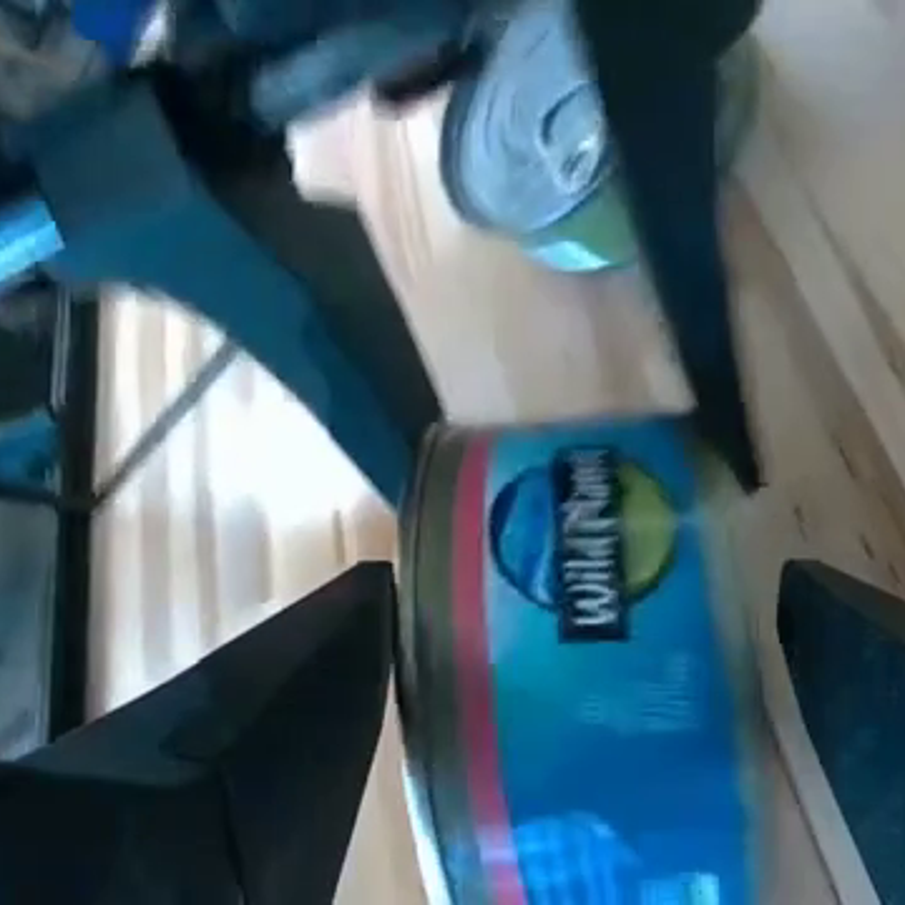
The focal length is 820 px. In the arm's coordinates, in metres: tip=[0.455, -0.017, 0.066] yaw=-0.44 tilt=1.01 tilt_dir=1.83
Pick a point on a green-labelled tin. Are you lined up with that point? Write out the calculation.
Green-labelled tin: at (526, 149)
Spot straight below the gripper: (598, 601)
Offset right in the picture ≈ -0.050 m
Offset up in the picture ≈ 0.129 m
Picture right, in the arm's axes = (cos(yaw), sin(yaw)) = (cos(-0.44), sin(-0.44)) = (0.905, -0.426)
Picture up, in the arm's axes = (-sin(yaw), cos(yaw)) = (0.426, 0.905)
Move = offset right × picture right + offset up × picture up = -0.050 × (0.905, -0.426) + 0.129 × (0.426, 0.905) = (0.010, 0.138) m
New position = tip + move = (0.455, -0.017) + (0.010, 0.138) = (0.465, 0.121) m
Length of the move = √(0.010² + 0.138²) = 0.138 m
Lined up (within 0.02 m)? 0.138 ≥ 0.02, so no
